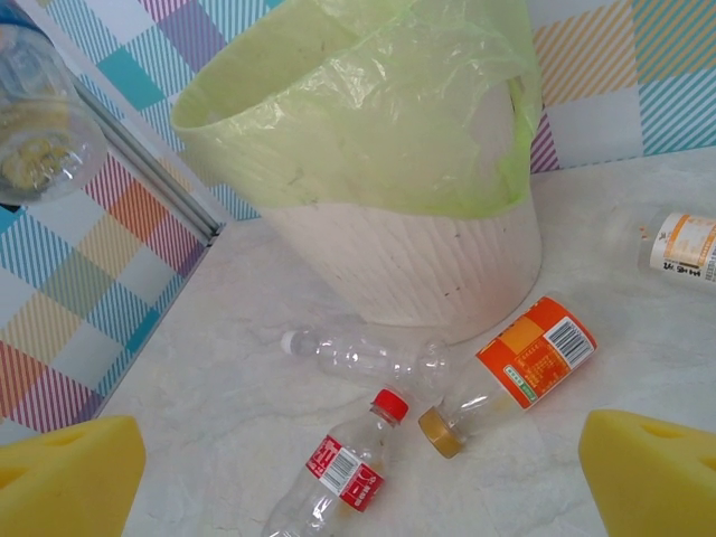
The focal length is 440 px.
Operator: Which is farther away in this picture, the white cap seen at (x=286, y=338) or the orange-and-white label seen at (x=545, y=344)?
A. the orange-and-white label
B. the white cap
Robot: B
